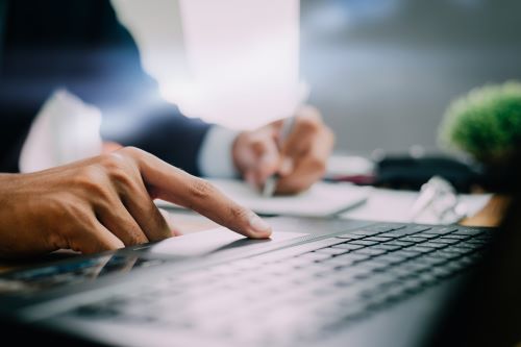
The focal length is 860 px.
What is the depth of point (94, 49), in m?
1.272
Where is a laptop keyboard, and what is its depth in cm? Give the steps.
Location: (299, 287)
Edges: (74, 315), (480, 249)
Size in the image = √((480 - 74)² + (315 - 249)²) = 411 px
True size ≈ 24.2 cm
Distance from the camera = focal length × true size / size in the image = 860 × 24.2 / 411 = 50.6 cm
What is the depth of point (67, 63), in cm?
122.4
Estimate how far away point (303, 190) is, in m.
0.925
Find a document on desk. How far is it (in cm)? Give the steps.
Location: (296, 202)
Edges: (156, 200), (365, 198)
Size in the image = √((365 - 156)² + (200 - 198)²) = 209 px
True size ≈ 20.8 cm
Distance from the camera = focal length × true size / size in the image = 860 × 20.8 / 209 = 85.6 cm
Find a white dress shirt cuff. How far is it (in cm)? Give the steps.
Location: (218, 153)
Edges: (216, 177), (219, 126)
Size in the image = √((219 - 216)² + (177 - 126)²) = 51 px
True size ≈ 6.4 cm
Distance from the camera = focal length × true size / size in the image = 860 × 6.4 / 51 = 107.9 cm
